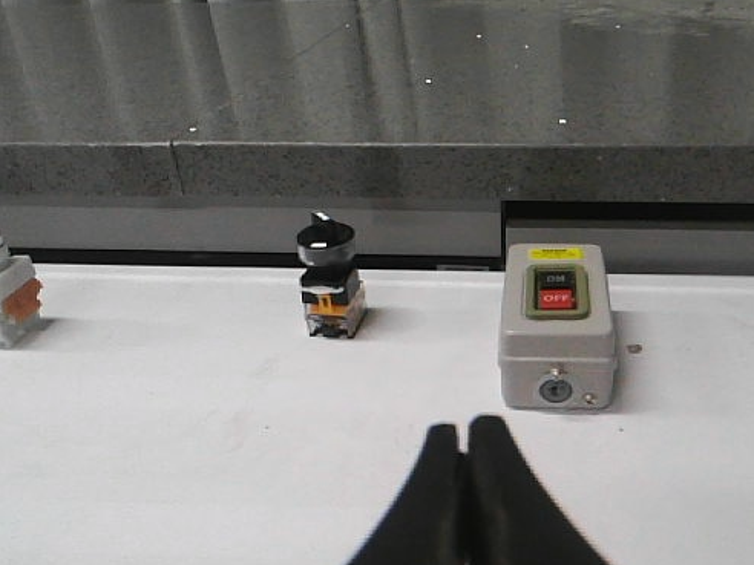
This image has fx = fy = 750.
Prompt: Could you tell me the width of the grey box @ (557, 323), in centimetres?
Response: 5.7 cm, roughly.

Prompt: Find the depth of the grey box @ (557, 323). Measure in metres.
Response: About 0.381 m from the camera.

